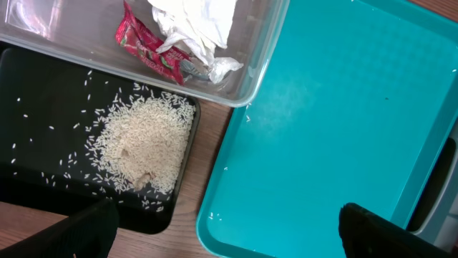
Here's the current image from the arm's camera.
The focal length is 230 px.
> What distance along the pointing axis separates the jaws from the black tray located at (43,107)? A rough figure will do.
21 centimeters
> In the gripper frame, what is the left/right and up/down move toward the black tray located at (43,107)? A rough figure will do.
left by 24 centimeters, down by 3 centimeters
